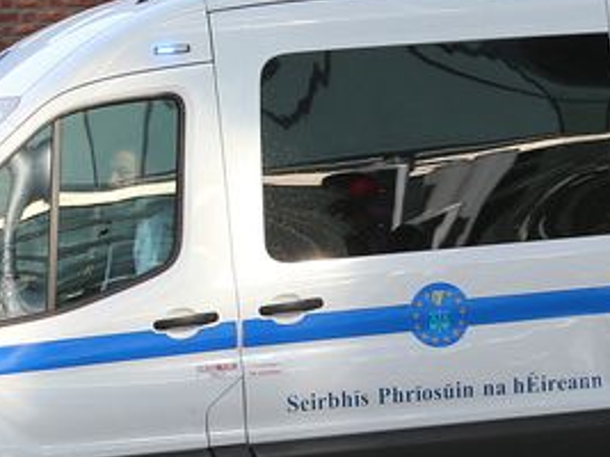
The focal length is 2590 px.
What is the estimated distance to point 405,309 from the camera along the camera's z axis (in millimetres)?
8981

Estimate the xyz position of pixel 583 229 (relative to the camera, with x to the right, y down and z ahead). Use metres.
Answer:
(0.99, 0.00, 9.19)

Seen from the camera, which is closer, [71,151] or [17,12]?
[71,151]

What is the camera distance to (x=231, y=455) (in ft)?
29.0

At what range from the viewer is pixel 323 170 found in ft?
29.6

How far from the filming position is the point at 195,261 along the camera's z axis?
8.85 metres

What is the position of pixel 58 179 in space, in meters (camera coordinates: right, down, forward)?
(-0.84, -0.17, 8.87)

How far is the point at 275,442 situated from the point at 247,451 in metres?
0.10

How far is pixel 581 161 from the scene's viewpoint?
30.3 feet

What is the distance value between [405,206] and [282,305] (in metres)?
0.58

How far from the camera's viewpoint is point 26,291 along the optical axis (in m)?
8.77

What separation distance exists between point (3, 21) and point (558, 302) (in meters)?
8.69

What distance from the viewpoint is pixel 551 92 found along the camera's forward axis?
928 cm

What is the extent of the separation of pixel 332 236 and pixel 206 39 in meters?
0.81

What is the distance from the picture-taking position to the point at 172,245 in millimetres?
8864

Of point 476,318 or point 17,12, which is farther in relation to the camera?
point 17,12

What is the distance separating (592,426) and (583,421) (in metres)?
0.04

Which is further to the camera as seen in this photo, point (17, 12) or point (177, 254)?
point (17, 12)

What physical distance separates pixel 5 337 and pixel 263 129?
1152mm

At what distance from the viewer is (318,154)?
29.7 feet

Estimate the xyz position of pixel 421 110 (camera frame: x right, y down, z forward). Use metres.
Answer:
(0.41, -0.42, 9.16)
